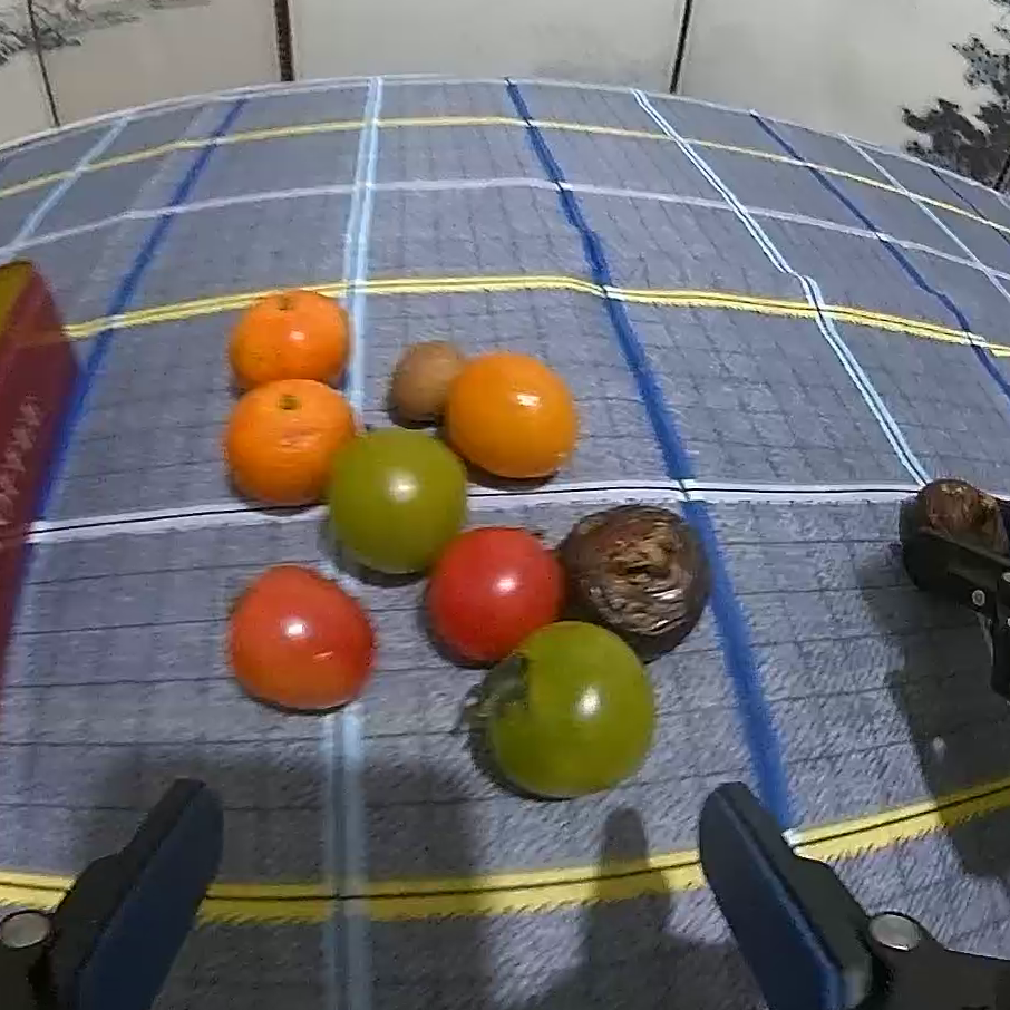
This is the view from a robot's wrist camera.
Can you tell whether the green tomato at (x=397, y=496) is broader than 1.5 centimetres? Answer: Yes.
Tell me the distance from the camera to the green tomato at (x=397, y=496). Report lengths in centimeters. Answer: 15.9 centimetres.
